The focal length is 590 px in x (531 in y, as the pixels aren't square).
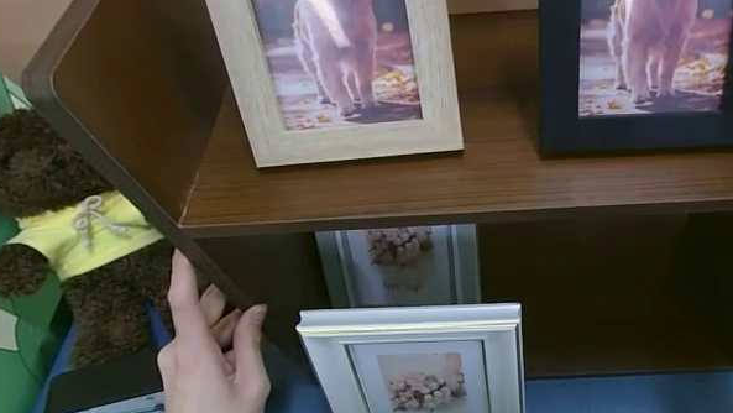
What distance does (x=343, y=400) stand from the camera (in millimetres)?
449

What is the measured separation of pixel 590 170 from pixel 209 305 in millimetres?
273

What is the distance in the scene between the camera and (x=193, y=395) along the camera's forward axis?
0.385 meters

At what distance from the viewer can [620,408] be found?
1.633 ft

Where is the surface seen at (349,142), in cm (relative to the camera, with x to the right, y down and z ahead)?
(-0.8, -3.8, 33.6)

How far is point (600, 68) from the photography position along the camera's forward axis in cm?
29.6

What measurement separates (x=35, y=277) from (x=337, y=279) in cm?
28.2

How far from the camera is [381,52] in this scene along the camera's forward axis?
0.321 meters

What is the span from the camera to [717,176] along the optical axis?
0.292 meters

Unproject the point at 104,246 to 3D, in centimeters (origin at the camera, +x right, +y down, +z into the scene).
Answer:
(-25.6, 4.7, 65.4)

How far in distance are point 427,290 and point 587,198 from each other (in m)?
0.281

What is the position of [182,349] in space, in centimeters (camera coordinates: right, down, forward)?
(-11.1, 9.8, 38.6)

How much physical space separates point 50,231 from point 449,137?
470mm

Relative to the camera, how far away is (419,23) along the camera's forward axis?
0.305 metres

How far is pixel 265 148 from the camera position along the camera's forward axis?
1.135ft

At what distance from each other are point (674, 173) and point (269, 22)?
0.231 meters

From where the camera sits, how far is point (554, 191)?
12.11 inches
